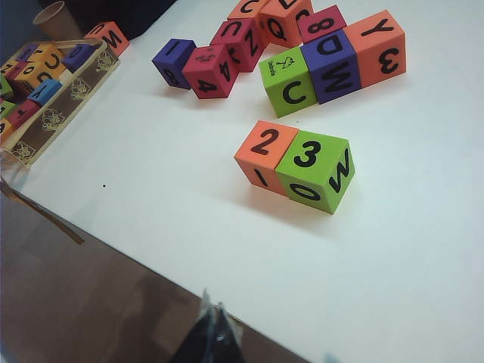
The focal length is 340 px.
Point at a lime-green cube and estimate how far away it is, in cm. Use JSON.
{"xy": [314, 172], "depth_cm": 29.4}
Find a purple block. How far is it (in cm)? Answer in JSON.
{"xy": [330, 56], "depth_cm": 36.8}
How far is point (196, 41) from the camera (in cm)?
59.9
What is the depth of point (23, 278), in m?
1.547
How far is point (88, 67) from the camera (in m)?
0.616
